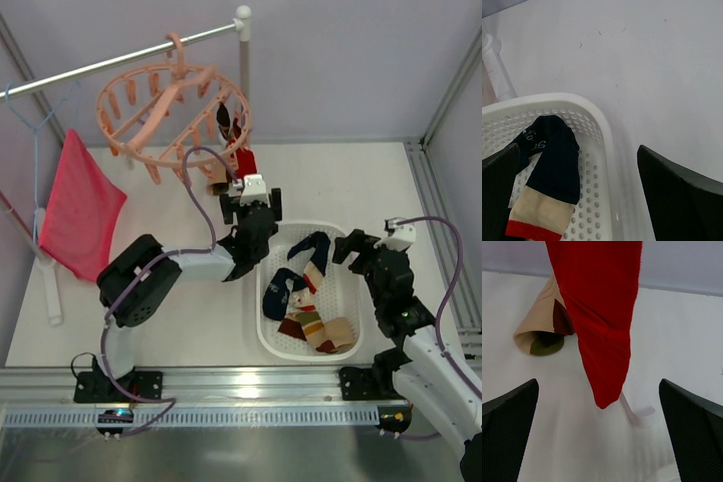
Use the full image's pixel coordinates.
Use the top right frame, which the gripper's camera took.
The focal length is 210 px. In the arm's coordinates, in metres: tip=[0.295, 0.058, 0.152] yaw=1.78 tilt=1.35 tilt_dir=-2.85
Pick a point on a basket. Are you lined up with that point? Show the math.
Basket: pixel (570, 99)
Going straight down, the gripper lands at: (615, 184)
Offset right in the image ≈ -0.027 m
Offset up in the image ≈ 0.078 m
Image right, in the arm's axes = (cos(yaw), sin(yaw)) = (cos(1.78), sin(1.78)) = (-0.208, 0.978)
Image up, in the arm's axes = (-sin(yaw), cos(yaw)) = (-0.978, -0.208)
Move = offset right × image right + offset up × image up = -0.027 × (-0.208, 0.978) + 0.078 × (-0.978, -0.208) = (-0.071, -0.043) m
Goal = tip + move = (0.295, 0.058) + (-0.071, -0.043) = (0.224, 0.015) m
Distance to move = √((-0.071)² + (-0.043)²) = 0.083 m
Lined up (within 0.02 m)? 0.083 ≥ 0.02, so no
